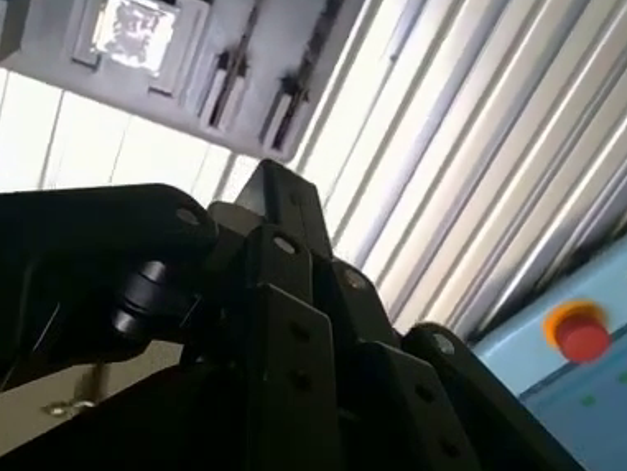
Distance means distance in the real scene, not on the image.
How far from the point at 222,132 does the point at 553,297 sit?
0.735 feet

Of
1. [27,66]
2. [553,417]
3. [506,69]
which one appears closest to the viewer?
[27,66]

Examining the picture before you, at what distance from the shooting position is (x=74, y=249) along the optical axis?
87 mm

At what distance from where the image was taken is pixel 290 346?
87mm

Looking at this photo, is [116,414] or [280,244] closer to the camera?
[116,414]

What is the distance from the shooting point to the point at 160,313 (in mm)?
106

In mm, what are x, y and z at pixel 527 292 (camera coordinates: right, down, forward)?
(140, 37, 442)

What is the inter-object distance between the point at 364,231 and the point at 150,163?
0.138 m

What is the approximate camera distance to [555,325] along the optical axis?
0.412 m

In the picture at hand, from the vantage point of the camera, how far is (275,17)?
0.331 m

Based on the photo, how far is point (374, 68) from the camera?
0.359 metres

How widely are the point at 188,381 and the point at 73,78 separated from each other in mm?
296

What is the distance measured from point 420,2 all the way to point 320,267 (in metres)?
0.260

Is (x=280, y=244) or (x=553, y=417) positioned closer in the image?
(x=280, y=244)

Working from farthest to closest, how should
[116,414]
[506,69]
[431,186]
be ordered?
[431,186] > [506,69] > [116,414]

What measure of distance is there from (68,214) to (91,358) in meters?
0.024

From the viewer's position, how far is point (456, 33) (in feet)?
1.160

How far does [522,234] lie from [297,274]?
33.7 centimetres

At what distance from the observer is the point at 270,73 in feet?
1.131

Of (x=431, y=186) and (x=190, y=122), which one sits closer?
(x=190, y=122)

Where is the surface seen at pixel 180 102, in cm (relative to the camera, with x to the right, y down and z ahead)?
(-7.2, -7.2, 34.7)

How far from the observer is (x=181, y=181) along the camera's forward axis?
15.11 inches

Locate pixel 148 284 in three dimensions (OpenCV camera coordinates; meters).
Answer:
(-0.026, 0.008, 0.102)
